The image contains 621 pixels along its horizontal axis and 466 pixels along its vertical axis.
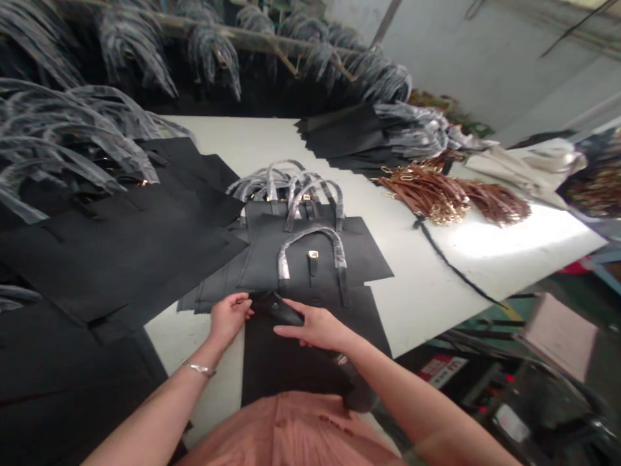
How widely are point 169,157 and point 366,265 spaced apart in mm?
706

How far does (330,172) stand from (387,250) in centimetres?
47.0

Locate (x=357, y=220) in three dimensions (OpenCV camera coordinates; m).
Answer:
(0.158, -0.055, 0.700)

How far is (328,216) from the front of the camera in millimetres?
679

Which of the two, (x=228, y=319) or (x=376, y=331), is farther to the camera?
(x=376, y=331)

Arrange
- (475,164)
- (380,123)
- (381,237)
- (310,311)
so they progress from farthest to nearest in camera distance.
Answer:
(475,164)
(380,123)
(381,237)
(310,311)

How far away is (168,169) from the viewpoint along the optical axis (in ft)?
1.815

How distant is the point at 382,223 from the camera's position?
72.6 centimetres

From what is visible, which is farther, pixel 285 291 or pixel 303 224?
pixel 303 224

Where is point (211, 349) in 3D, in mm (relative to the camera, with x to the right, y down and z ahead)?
(-162, 255, 319)

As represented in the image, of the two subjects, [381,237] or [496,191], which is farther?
[496,191]

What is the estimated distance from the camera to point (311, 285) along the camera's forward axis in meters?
0.515

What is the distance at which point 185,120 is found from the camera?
75.3cm

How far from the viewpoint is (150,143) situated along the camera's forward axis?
558 millimetres

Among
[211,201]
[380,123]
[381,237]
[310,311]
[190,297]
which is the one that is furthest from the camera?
[380,123]

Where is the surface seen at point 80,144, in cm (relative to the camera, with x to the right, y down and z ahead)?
(-58.7, -29.9, 48.9)

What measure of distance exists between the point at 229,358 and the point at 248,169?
706 millimetres

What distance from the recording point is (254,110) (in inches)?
45.80

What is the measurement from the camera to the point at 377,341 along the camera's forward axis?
484mm

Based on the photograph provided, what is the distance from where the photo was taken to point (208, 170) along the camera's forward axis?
0.624m

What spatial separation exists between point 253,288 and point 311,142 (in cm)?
82.7

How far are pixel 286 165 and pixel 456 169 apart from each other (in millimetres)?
945

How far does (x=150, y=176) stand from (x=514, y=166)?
1.584 m
